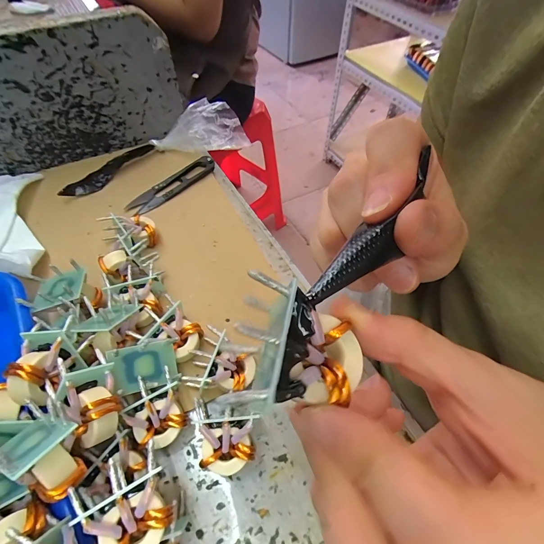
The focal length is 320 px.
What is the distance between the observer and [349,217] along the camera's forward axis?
12.6cm

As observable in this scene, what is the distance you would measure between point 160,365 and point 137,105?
287 mm

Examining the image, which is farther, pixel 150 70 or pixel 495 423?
pixel 150 70

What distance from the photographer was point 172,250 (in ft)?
0.941

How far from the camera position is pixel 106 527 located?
0.138 meters

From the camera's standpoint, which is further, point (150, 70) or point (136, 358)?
point (150, 70)

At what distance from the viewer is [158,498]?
0.149m

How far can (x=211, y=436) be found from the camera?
184 mm

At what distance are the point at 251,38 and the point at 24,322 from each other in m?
0.772

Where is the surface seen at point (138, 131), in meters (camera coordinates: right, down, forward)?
(-0.152, -0.161, 0.367)

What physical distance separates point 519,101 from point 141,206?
30.3cm

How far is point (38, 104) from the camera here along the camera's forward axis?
30.1 centimetres

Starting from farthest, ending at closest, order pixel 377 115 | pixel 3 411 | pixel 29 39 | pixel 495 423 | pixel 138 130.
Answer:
pixel 377 115 > pixel 138 130 > pixel 29 39 > pixel 3 411 > pixel 495 423

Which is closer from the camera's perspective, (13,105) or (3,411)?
(3,411)

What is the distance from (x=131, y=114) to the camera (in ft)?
1.144

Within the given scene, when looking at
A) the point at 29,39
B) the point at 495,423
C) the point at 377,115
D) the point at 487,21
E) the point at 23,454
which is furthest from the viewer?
the point at 377,115

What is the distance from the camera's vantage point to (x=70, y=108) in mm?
317

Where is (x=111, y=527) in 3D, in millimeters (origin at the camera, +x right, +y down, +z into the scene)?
(-69, 111, 139)

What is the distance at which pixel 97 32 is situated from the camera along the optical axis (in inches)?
11.16

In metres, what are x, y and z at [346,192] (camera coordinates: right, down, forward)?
(0.030, -0.032, 0.130)

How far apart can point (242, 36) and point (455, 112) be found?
0.658 meters

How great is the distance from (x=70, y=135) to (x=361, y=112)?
1761 millimetres

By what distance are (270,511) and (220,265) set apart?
17.6 centimetres
